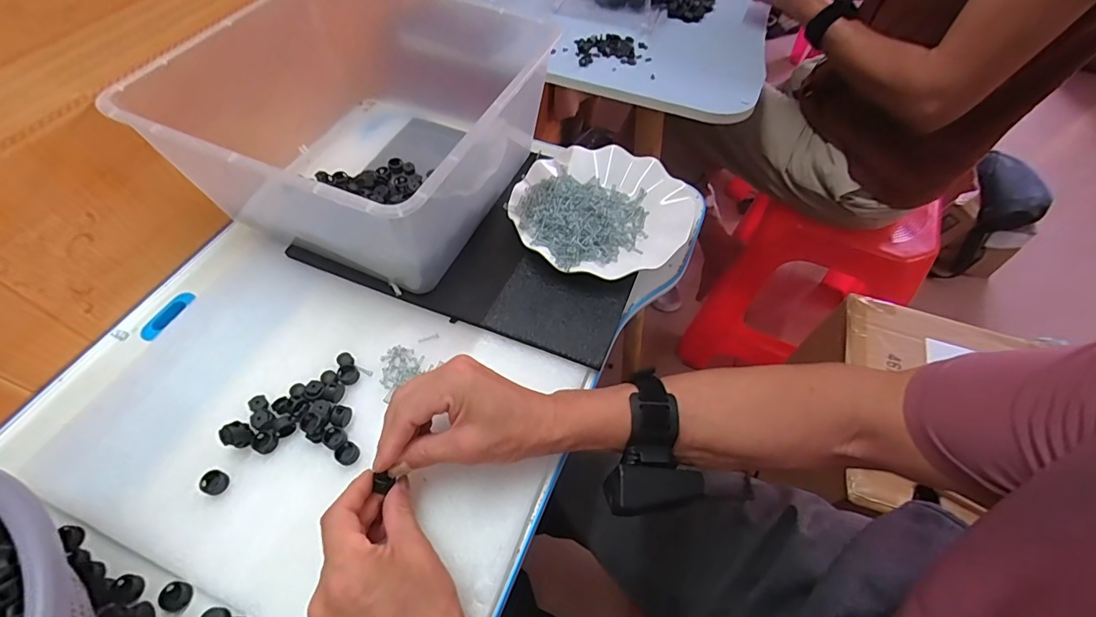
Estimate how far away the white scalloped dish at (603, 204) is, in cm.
50.5
